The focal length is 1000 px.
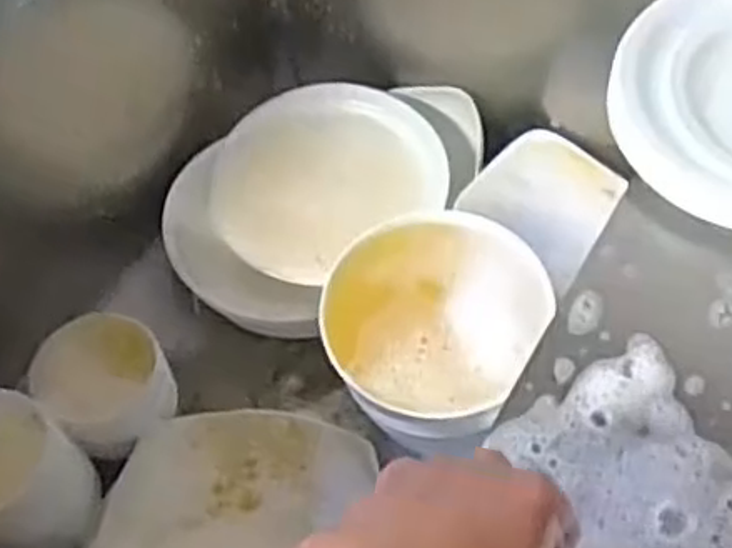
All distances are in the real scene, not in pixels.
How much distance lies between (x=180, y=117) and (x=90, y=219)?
5.60 inches

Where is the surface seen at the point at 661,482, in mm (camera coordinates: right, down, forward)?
(160, 113, 531)

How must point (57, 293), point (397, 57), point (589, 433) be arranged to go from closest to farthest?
point (589, 433), point (57, 293), point (397, 57)

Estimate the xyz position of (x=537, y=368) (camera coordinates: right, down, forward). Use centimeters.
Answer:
(10.0, 5.5, 57.5)

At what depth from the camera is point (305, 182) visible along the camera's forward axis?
97.2cm

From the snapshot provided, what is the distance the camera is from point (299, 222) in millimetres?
953

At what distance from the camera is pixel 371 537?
15.43 inches

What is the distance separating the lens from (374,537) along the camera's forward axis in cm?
39.1

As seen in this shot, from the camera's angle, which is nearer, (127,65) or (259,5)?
(127,65)

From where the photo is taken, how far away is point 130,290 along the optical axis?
3.189 feet

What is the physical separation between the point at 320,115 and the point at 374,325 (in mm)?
291

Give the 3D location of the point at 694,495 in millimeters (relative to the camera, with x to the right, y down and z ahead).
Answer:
(176, 119, 526)

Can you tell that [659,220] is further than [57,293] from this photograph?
No

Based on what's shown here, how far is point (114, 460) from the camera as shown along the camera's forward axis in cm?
83.4

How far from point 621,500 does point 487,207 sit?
0.428 m

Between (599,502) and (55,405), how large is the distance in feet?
1.506

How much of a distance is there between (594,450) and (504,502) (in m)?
0.158

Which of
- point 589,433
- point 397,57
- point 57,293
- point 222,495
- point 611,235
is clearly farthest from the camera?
point 397,57

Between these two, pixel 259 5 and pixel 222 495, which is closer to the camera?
pixel 222 495

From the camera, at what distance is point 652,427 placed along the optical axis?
549mm

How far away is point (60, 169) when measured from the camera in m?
0.898

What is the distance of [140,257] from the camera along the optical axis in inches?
38.65
